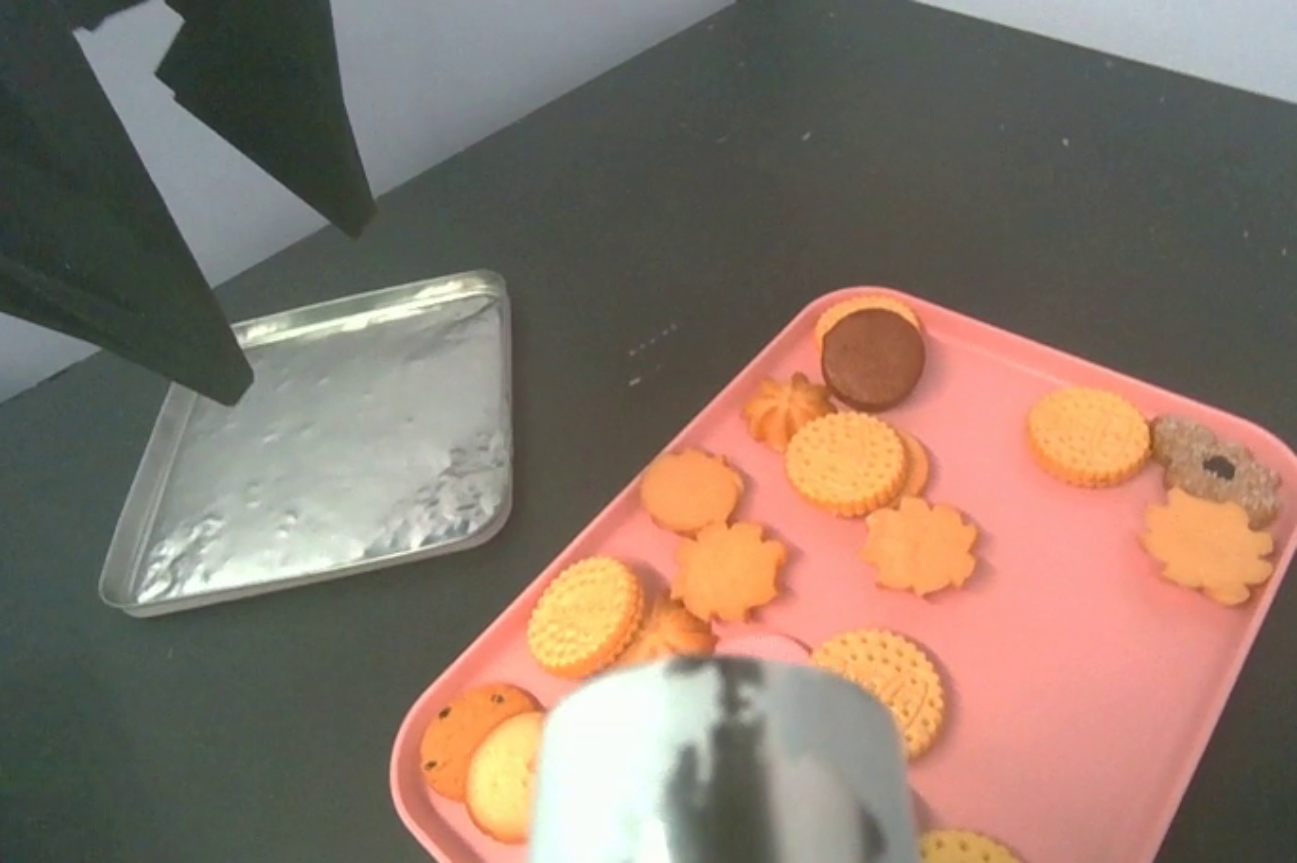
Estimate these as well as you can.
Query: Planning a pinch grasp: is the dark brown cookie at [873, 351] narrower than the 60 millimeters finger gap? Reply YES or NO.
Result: YES
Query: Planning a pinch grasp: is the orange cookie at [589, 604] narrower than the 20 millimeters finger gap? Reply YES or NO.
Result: NO
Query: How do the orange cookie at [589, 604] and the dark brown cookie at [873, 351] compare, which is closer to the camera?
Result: the orange cookie
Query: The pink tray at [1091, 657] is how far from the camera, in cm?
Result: 27.8 centimeters
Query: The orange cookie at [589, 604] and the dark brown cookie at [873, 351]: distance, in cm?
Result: 16.1 centimeters
